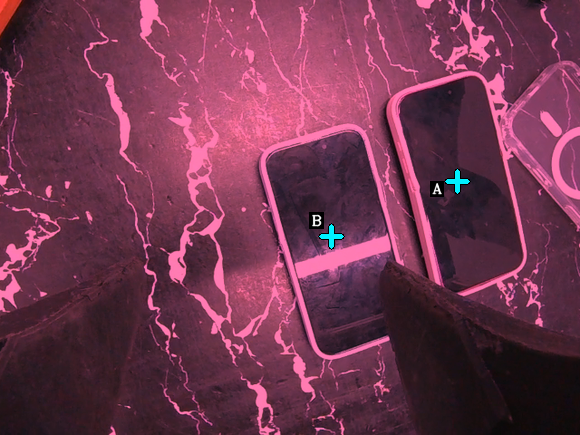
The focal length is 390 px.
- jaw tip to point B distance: 12.4 cm
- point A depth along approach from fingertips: 11.5 cm
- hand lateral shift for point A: 13.6 cm right
